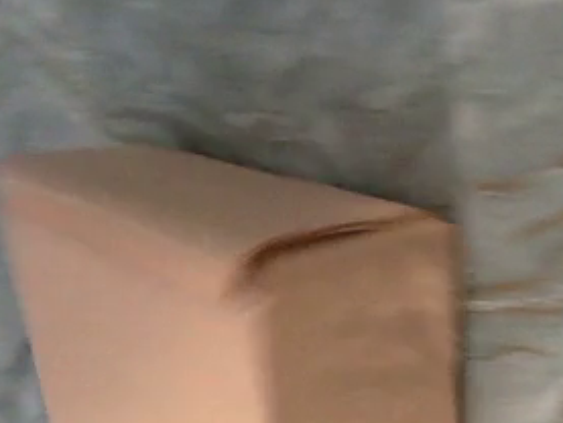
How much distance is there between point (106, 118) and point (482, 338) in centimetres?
14.1

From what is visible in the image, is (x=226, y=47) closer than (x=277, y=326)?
No

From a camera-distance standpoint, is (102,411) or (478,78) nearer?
(478,78)

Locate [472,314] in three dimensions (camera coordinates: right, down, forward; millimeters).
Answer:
(35, 19, 141)

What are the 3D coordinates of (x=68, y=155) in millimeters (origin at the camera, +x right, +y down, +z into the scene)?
(-49, -12, 193)

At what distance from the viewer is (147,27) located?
205 mm

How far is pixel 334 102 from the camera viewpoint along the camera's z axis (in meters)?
0.155

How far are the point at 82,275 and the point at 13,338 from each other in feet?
0.906

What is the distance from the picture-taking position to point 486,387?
0.143 meters

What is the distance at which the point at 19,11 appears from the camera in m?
0.267

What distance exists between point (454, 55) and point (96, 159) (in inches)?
3.65

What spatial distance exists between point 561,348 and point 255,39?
8.9cm

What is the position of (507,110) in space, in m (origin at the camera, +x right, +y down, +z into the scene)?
(0.035, -0.015, 0.122)

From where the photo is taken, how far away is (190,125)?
0.203 metres

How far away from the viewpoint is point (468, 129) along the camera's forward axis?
0.426 ft

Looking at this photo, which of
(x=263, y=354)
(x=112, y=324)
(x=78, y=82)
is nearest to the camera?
(x=263, y=354)

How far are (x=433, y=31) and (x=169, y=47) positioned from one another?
0.086m

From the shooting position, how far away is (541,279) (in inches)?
4.93

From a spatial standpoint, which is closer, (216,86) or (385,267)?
(385,267)

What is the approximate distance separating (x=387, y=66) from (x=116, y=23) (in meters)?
0.099

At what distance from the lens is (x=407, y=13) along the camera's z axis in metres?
0.134

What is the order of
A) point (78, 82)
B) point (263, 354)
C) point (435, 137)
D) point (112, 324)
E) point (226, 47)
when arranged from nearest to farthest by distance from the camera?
point (263, 354)
point (435, 137)
point (112, 324)
point (226, 47)
point (78, 82)

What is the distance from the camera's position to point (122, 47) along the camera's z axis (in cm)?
21.8
